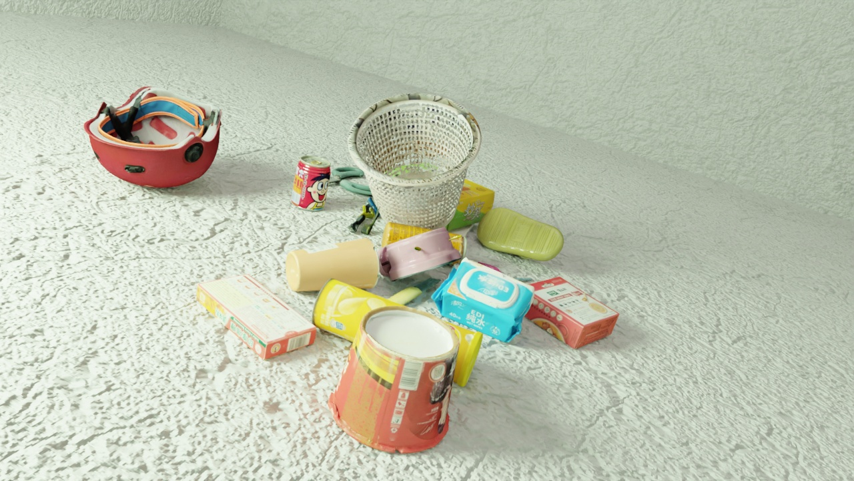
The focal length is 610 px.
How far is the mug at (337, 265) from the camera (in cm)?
90.8
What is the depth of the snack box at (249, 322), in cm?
78.4
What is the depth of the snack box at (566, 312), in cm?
99.6
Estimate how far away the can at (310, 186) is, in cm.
119.4
